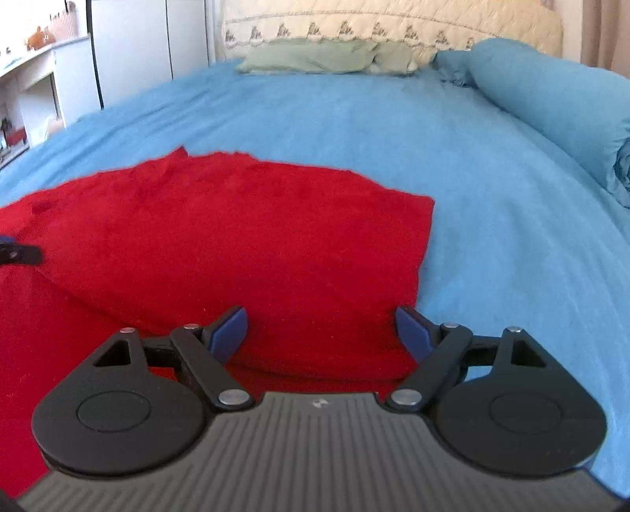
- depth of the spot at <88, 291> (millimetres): 138
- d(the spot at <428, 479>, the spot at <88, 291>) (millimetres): 193
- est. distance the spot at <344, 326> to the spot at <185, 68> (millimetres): 1690
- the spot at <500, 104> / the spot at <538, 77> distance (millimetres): 160
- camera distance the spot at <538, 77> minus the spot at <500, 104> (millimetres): -160
